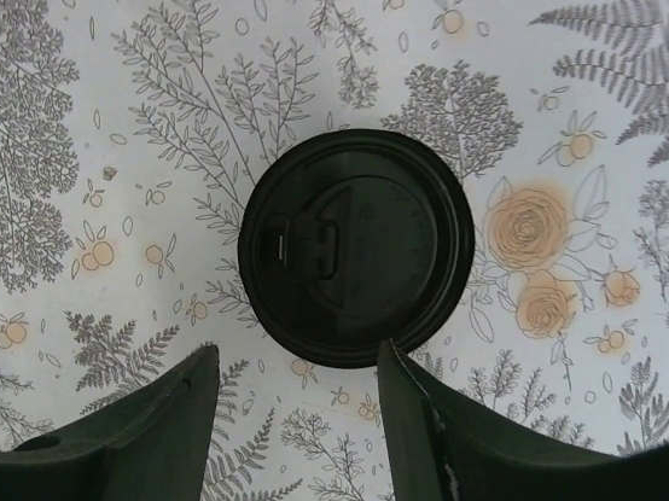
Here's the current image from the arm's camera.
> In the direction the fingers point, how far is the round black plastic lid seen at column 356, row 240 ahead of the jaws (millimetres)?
roughly 59 millimetres
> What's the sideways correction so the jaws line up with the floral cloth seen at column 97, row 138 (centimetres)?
9.1 centimetres to the left
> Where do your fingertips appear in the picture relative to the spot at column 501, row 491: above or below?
above
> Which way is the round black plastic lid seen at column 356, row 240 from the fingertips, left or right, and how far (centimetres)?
2.3 centimetres to the right
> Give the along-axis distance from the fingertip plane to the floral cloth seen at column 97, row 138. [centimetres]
roughly 10.7 centimetres
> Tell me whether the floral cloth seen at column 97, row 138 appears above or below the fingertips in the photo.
above
